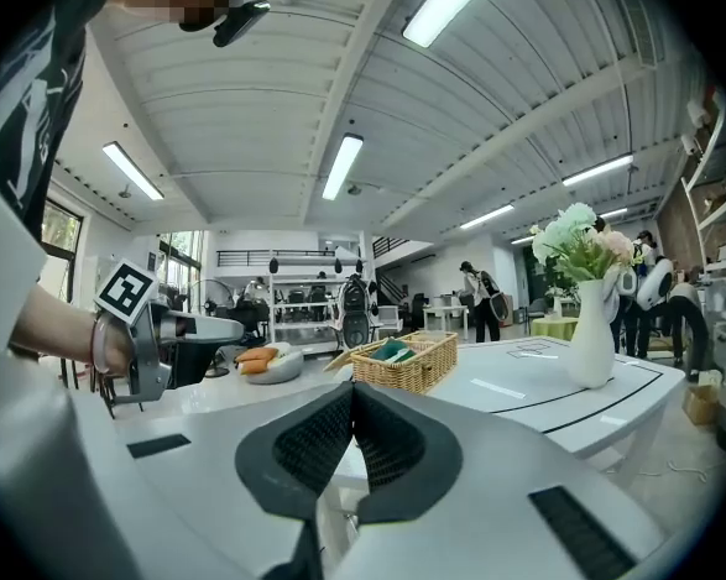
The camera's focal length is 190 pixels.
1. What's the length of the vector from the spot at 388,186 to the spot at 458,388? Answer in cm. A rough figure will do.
Around 332 centimeters, point to point.
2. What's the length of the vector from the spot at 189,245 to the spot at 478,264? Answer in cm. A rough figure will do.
Around 994 centimeters, point to point.
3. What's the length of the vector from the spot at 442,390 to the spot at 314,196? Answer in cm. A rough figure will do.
Around 352 centimeters, point to point.
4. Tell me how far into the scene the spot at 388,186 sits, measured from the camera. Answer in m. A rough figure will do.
I'd estimate 2.99 meters.
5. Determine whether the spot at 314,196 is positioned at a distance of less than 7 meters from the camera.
yep
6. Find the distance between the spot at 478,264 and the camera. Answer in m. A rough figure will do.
4.97 meters or so.
